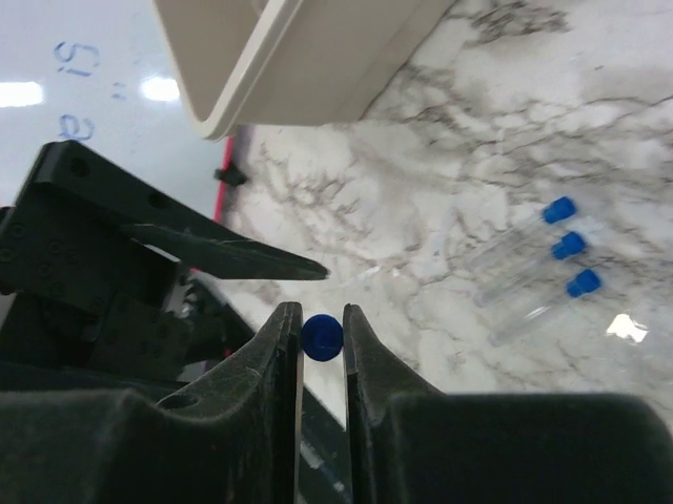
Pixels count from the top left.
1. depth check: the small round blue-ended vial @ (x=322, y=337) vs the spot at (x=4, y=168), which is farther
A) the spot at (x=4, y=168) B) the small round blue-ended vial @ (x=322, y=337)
A
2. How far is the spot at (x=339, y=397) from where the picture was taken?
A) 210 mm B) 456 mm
B
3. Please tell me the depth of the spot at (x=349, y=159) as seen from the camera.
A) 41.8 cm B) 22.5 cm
A
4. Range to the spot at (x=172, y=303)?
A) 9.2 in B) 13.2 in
A
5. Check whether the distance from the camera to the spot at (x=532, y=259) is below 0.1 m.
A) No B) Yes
A
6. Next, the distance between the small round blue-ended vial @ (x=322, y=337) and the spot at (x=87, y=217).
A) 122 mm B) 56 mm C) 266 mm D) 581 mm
A
